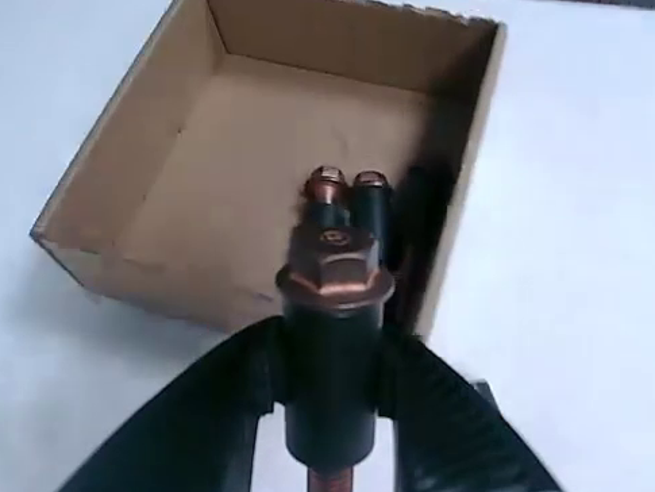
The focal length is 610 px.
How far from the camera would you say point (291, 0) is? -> Its depth is about 0.296m.
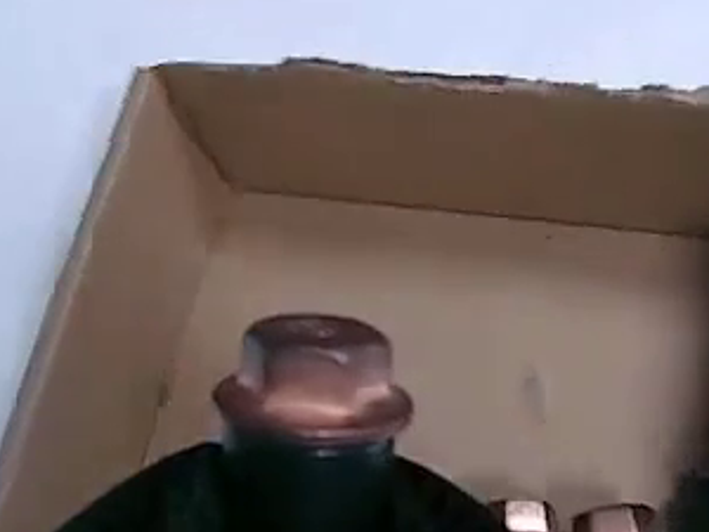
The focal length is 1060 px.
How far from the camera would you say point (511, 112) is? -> Its depth is about 0.222m.
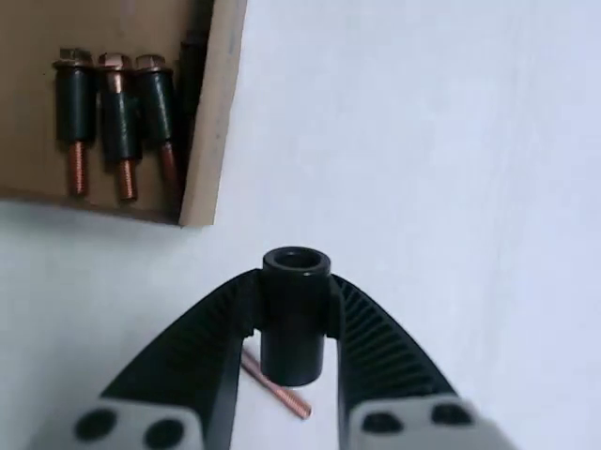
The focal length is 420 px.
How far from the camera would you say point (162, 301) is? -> Its depth is about 0.238m.
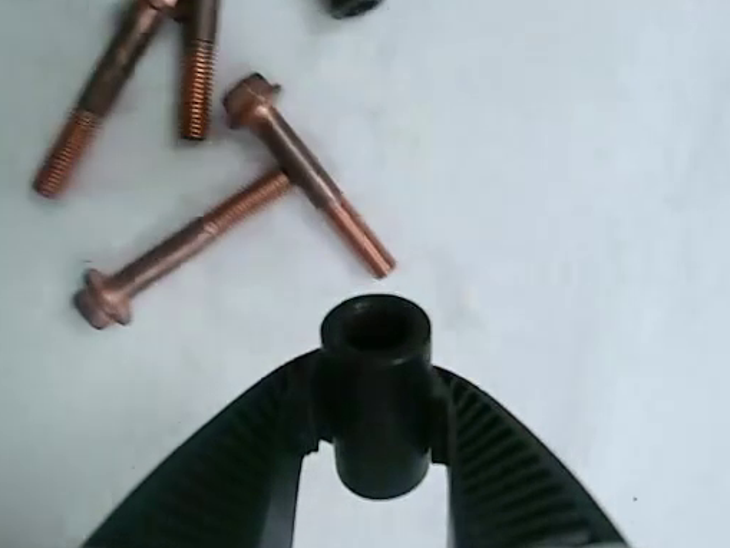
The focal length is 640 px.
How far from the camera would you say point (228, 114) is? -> Its depth is about 0.204m.
